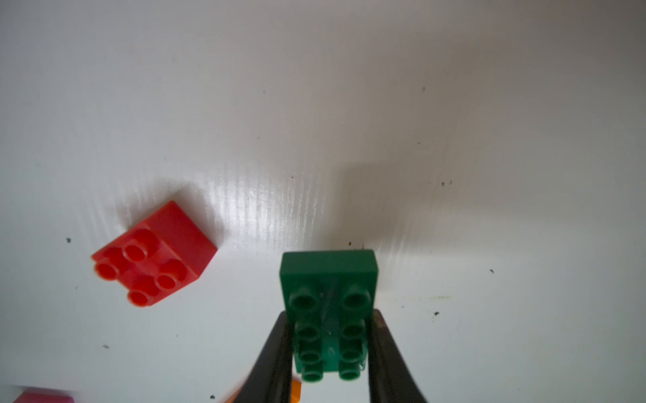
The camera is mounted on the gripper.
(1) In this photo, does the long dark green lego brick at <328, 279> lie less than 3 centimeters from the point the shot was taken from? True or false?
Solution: false
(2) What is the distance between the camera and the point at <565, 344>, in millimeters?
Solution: 166
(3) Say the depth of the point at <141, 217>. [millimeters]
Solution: 109
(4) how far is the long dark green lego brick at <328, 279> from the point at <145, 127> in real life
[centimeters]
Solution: 9.6
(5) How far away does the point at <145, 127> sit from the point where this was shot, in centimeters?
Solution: 9.5
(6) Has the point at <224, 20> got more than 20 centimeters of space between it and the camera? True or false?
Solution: false
